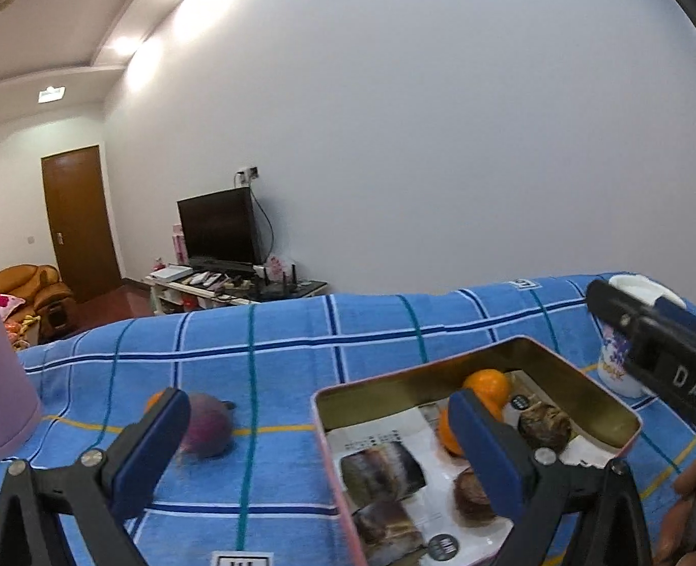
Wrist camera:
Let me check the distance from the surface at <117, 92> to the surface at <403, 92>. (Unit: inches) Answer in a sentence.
The real-world distance between the surface at <117, 92> and the surface at <403, 92> is approximately 142.5 inches.

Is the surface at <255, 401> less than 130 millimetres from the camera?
nope

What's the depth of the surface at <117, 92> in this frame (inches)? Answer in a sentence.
Looking through the camera, the surface at <117, 92> is about 97.2 inches away.

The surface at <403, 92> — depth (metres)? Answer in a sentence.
The camera sees the surface at <403, 92> at a depth of 1.105 metres.

